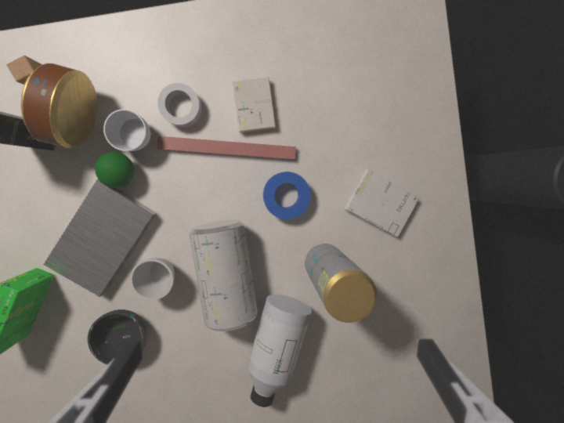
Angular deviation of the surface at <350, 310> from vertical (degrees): 90 deg
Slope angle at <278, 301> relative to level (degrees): 90 deg
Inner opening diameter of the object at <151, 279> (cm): 4.5 centimeters
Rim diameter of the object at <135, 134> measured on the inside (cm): 4.4 centimeters
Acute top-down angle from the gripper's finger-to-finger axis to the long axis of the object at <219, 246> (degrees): 82 deg
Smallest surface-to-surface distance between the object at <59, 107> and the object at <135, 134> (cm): 2.6 centimeters
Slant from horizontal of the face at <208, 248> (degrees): 14 deg
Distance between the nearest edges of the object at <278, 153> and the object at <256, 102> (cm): 1.3 centimeters
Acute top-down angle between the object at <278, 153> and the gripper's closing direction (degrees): 4 deg
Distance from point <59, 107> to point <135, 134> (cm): 8.8 centimeters
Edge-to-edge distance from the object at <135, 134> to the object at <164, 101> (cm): 1.9 centimeters
